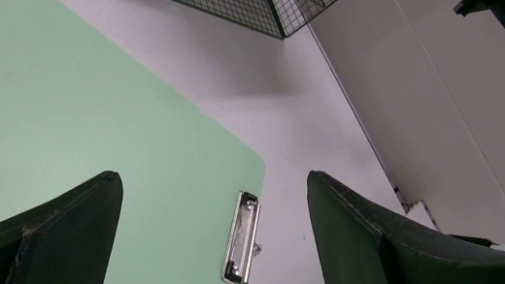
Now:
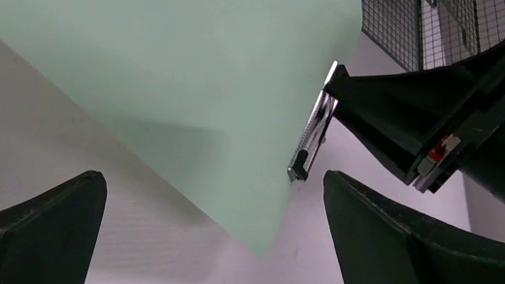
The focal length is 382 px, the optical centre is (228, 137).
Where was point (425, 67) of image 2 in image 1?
[284, 25]
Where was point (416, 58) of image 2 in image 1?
[272, 20]
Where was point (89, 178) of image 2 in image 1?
on the gripper
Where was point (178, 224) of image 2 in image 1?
hidden
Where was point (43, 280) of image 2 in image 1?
on the gripper
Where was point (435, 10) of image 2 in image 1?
out of view
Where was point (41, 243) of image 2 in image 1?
on the gripper
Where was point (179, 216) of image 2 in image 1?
hidden
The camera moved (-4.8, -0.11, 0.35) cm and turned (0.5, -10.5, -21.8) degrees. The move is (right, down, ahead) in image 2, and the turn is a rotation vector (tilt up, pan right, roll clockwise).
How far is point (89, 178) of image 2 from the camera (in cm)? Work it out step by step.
Match in image 1: it moves with the camera, so can't triangulate
Depth: about 13.4 cm
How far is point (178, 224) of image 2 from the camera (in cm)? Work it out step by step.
Match in image 1: hidden, so can't triangulate
Depth: about 26.7 cm
